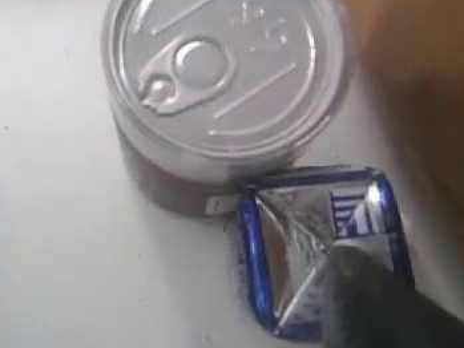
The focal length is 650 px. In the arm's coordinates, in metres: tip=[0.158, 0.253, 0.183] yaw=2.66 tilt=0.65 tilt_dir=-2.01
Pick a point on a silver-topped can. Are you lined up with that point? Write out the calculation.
Silver-topped can: at (225, 32)
Spot straight below the gripper: (142, 321)
Gap right in the picture ≈ 0.023 m
Gap up in the picture ≈ 0.083 m
Picture right, in the arm's axes = (cos(yaw), sin(yaw)) = (cos(2.66), sin(2.66)) = (-0.886, 0.463)
Picture up, in the arm's axes = (-sin(yaw), cos(yaw)) = (-0.463, -0.886)
Move = gap right * picture right + gap up * picture up = 0.023 * (-0.886, 0.463) + 0.083 * (-0.463, -0.886) = (-0.059, -0.063) m
Target = tip + move = (0.158, 0.253) + (-0.059, -0.063) = (0.099, 0.190) m
Length of the move = sqrt((-0.059)^2 + (-0.063)^2) = 0.086 m
Lined up (within 0.02 m)? 0.086 >= 0.02, so no
